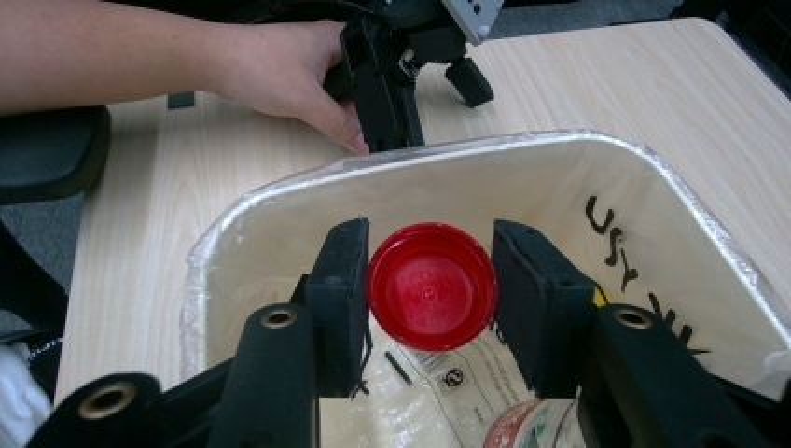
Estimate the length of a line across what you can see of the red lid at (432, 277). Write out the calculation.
True size ≈ 2.8 cm
Edges: (432, 223), (432, 350)
Apparent size = 350 − 223 = 127 px
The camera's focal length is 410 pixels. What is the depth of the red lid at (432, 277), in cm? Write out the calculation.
Depth = focal length × true size ÷ apparent size = 410 × 2.8 ÷ 127 = 9.0 cm
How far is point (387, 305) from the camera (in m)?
0.093
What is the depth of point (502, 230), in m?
0.096
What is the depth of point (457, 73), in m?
0.322
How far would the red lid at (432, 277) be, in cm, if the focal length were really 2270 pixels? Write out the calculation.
Depth = focal length × true size ÷ apparent size = 2270 × 2.8 ÷ 127 = 50.0 cm
